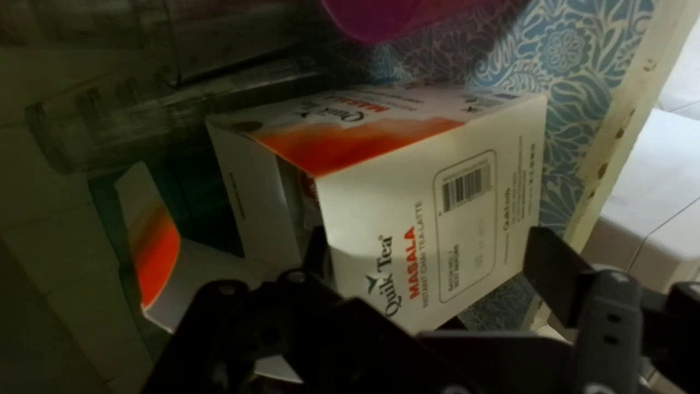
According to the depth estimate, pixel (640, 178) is 0.33 meters from the camera.
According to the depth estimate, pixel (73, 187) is 0.35 meters from the camera.
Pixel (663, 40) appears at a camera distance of 0.14 meters.
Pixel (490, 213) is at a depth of 0.19 meters.
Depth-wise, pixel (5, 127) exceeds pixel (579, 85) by 0.13 meters.
